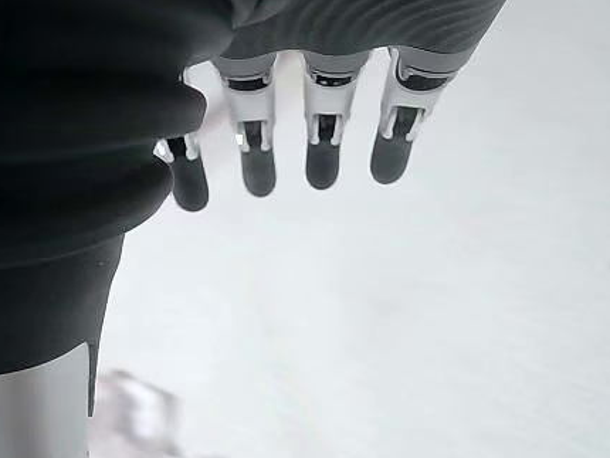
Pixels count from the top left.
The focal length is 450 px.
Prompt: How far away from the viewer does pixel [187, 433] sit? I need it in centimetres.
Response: 33.8

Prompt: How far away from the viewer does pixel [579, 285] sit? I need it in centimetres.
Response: 25.9

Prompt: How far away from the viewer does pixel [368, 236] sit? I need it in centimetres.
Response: 38.1

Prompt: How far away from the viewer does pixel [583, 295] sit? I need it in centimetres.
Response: 25.4

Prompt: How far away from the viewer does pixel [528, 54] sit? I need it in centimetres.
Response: 43.6

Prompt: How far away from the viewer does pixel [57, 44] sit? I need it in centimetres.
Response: 4.5

